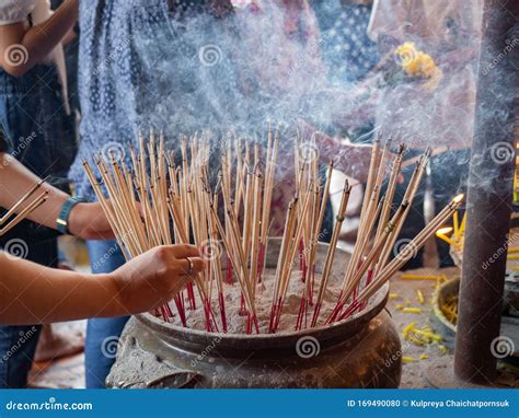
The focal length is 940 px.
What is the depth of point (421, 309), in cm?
210.8
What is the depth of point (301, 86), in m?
1.78
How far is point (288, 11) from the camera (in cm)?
172.7
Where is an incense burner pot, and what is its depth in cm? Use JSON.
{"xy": [264, 352], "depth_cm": 132.4}
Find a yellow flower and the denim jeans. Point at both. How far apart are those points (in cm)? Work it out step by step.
Yellow flower: at (417, 64), depth ≈ 174.7 cm
Denim jeans: at (102, 326), depth ≈ 184.4 cm
Gap in the image plane ≈ 78.2 cm
Depth gap = 184.4 − 174.7 = 9.7 cm
Total distance = √(gap in the image plane² + depth gap²) = √(78.2² + 9.7²) = 78.8 cm
